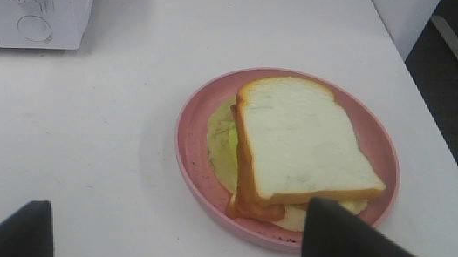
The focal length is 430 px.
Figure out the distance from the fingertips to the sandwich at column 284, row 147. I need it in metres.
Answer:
0.276 m
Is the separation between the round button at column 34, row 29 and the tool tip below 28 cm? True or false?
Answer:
false
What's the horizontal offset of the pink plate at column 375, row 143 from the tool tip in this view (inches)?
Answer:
right 7.8 in
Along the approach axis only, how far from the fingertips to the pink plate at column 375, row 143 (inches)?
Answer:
11.2 in
